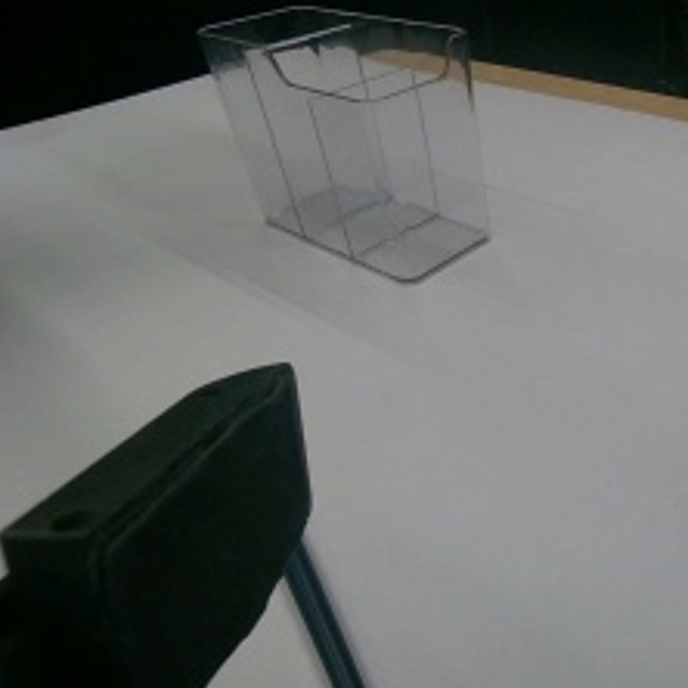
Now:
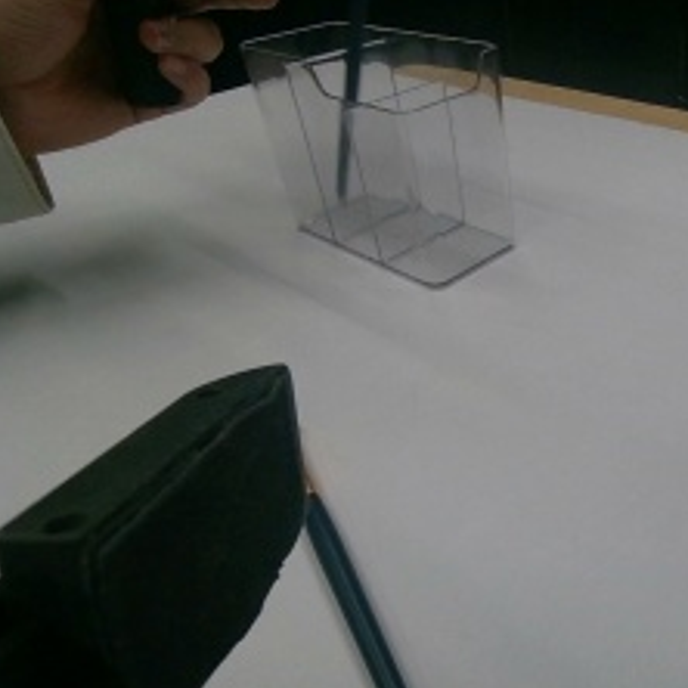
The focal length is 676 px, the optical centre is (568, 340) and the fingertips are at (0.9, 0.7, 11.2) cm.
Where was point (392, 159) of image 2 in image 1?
[359, 150]
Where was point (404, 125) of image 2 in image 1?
[371, 114]
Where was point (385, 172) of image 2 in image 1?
[353, 163]
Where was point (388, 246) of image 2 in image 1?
[359, 240]
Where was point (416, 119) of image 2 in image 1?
[385, 107]
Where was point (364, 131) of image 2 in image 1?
[329, 121]
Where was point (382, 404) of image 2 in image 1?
[353, 406]
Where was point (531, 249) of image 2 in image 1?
[508, 242]
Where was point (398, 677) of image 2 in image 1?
[361, 680]
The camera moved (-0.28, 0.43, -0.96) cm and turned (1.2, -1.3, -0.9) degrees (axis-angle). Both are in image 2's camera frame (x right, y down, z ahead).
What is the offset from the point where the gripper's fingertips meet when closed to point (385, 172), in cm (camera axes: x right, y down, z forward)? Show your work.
Same point in image 1: (353, 163)
Lens distortion: small, but the shift is too small to rely on once the turn is undone
Depth by eye ~ 30.2 cm
Right of the camera = (x - centre x) * depth / focal length = (385 - 568) * 30.2 / 676 = -8.2 cm
Down from the camera = (y - centre y) * depth / focal length = (172 - 340) * 30.2 / 676 = -7.5 cm
From the fingertips = (right, down, depth) - fingertips = (-8.2, -7.5, 30.2) - (0.9, 0.7, 11.2) = (-9.1, -8.2, 19.0) cm
Between the fingers? no
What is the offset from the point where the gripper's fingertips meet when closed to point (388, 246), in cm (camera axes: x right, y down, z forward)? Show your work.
Same point in image 1: (359, 240)
Lens distortion: small, but the shift is too small to rely on once the turn is undone
Depth by eye ~ 33.5 cm
Right of the camera = (x - centre x) * depth / focal length = (388 - 568) * 33.5 / 676 = -8.9 cm
Down from the camera = (y - centre y) * depth / focal length = (246 - 340) * 33.5 / 676 = -4.7 cm
From the fingertips = (right, down, depth) - fingertips = (-8.9, -4.7, 33.5) - (0.9, 0.7, 11.2) = (-9.8, -5.4, 22.3) cm
Between the fingers? no
